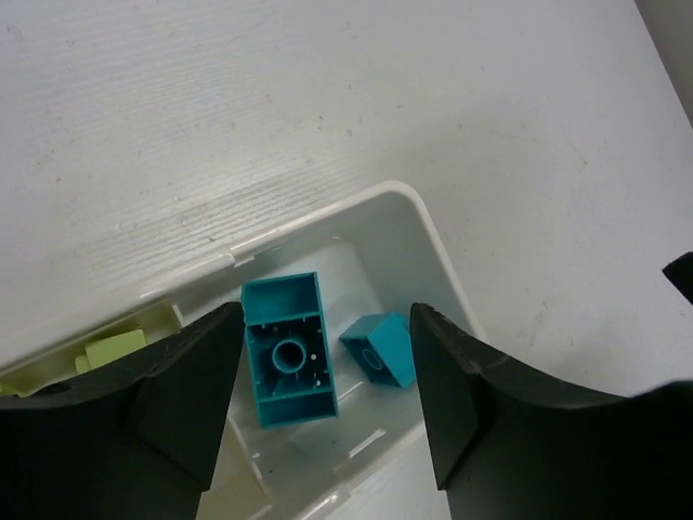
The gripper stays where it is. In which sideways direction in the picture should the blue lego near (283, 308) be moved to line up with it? right
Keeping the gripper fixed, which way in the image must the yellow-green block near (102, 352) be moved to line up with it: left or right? right
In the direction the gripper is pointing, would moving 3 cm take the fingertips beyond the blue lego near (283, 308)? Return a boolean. true
